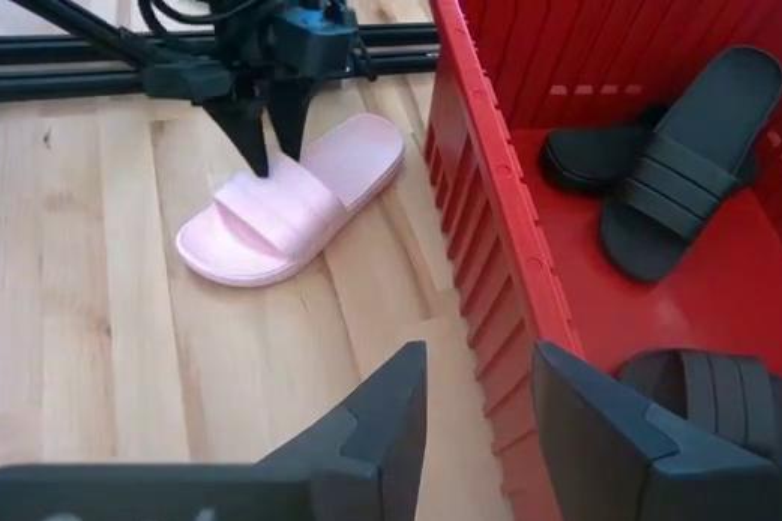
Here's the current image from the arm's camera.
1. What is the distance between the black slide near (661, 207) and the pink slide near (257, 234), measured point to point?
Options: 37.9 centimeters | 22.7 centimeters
37.9 centimeters
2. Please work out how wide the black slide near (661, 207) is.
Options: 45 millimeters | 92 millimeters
92 millimeters
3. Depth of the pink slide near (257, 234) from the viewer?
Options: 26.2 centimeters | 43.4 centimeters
43.4 centimeters
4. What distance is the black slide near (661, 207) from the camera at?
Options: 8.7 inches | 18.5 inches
18.5 inches
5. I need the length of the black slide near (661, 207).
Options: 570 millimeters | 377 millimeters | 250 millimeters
250 millimeters
